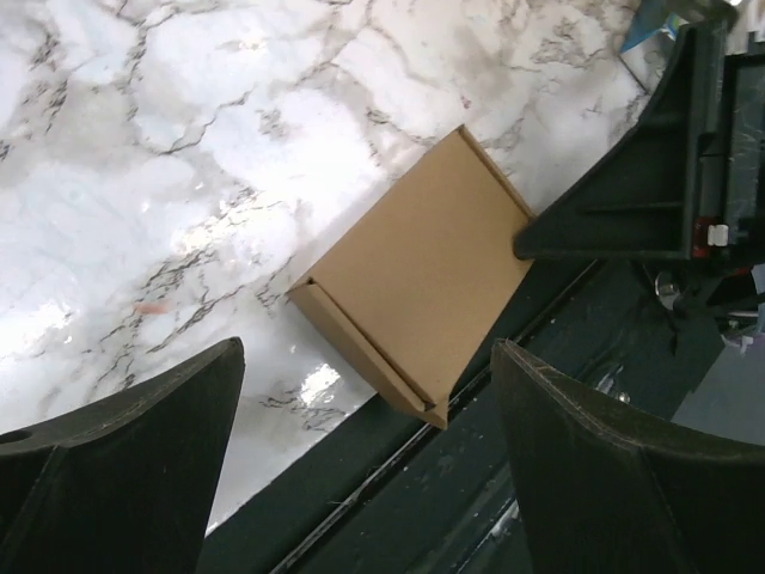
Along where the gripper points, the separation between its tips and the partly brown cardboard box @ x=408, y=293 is 6 cm.
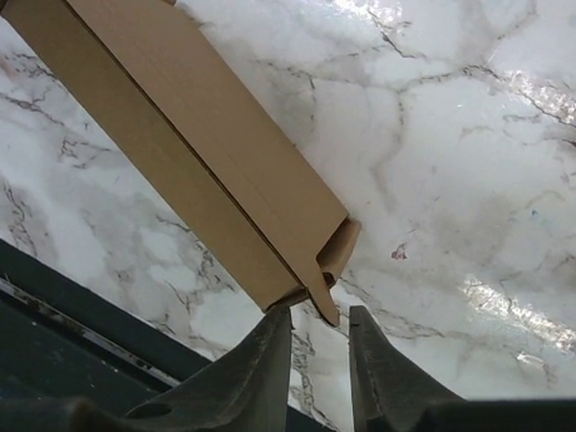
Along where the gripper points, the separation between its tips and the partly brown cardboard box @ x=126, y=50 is 6 cm.
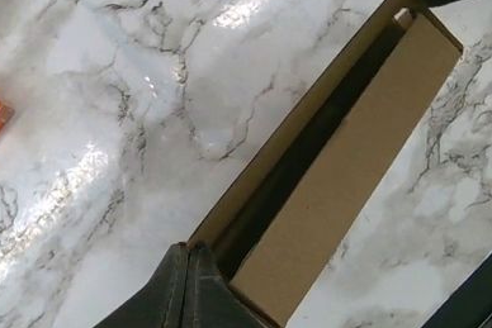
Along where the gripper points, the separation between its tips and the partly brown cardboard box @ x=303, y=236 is 1 cm.
